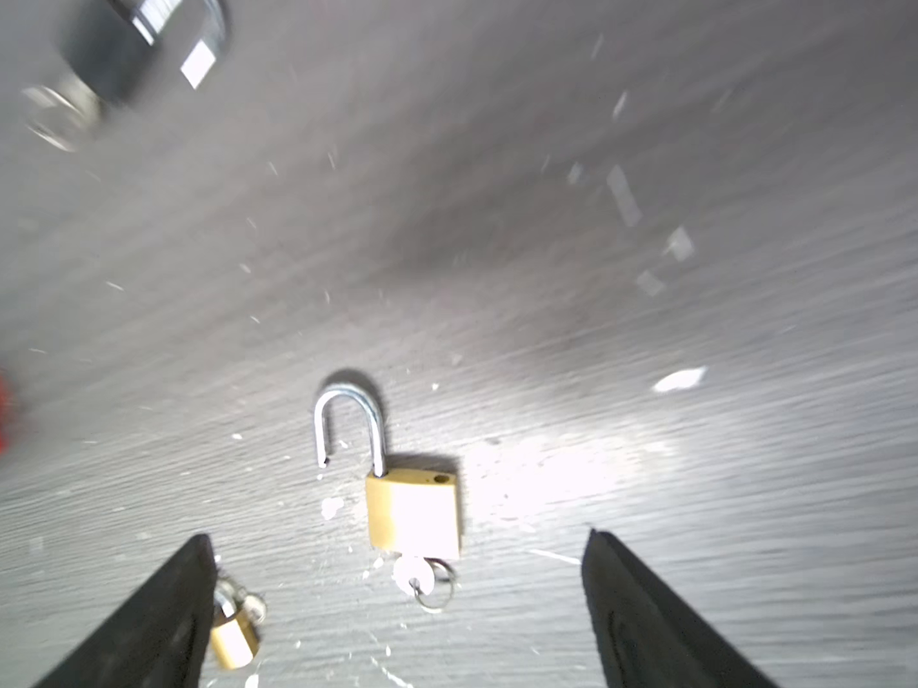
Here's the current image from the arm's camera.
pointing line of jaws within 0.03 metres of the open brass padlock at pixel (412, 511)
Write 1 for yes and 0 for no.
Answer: 0
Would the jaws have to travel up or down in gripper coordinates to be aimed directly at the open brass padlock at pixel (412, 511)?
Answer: Go down.
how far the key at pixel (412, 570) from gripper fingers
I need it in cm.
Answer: About 9 centimetres straight-line.
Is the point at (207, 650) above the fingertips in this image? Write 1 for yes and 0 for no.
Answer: 0.
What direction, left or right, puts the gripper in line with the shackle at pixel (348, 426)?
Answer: left
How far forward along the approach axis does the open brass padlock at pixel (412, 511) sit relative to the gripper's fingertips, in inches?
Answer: Roughly 2 inches ahead of the tips.
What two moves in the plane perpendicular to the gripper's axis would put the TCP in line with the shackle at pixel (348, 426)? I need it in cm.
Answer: You'd move 2 centimetres left and 3 centimetres down.
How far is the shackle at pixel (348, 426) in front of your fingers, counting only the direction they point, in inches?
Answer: Something like 3 inches.
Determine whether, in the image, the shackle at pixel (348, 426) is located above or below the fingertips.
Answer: The shackle at pixel (348, 426) appears above the fingertips in the image.
